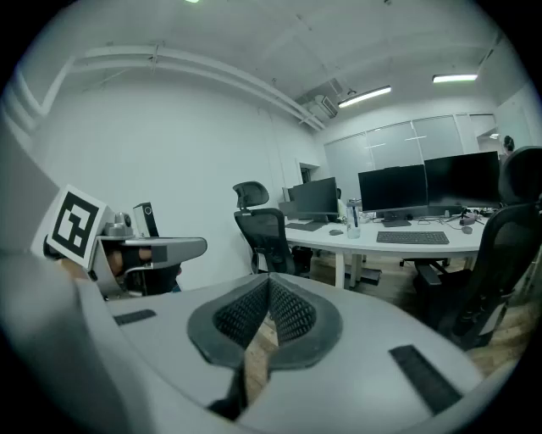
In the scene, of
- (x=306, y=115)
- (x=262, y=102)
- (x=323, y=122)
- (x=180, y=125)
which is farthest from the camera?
(x=323, y=122)

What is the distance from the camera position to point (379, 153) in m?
2.272

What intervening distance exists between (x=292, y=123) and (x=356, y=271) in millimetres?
3210

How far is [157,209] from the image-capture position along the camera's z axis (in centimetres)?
106.0

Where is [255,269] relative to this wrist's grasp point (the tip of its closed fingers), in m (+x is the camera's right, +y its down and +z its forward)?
(-0.134, 0.471, 1.001)

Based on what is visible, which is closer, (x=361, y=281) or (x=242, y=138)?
(x=361, y=281)

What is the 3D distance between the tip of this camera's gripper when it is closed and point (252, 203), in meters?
0.832

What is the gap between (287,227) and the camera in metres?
1.357

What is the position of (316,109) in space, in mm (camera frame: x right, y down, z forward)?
(1112, -2513, 2528)

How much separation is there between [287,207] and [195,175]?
1.225 m

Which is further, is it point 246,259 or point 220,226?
point 246,259

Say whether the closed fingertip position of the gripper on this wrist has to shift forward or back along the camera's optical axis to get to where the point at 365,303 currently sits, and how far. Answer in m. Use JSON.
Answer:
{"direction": "back", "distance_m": 0.053}

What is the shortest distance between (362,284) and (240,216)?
1539 mm

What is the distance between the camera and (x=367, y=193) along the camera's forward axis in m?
0.858

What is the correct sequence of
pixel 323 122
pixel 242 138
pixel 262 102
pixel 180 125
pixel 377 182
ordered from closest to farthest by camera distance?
pixel 377 182, pixel 180 125, pixel 242 138, pixel 262 102, pixel 323 122

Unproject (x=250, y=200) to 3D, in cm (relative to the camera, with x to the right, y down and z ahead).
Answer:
(-15.0, -9.0, 92.5)

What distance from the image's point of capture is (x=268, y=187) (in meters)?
2.062

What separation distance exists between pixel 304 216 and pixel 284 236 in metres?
0.710

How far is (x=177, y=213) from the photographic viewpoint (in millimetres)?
1194

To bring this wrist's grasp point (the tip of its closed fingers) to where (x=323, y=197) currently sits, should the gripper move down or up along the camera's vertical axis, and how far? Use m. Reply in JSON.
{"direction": "up", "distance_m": 0.199}

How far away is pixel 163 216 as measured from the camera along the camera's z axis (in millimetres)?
1092

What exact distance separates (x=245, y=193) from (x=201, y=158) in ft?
3.122

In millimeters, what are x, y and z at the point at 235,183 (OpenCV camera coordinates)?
(-484, -396, 1676)

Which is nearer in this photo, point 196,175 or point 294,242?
point 294,242

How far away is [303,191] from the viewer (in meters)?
1.344

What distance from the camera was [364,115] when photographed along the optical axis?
7.424 ft

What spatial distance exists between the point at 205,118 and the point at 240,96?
0.910 metres
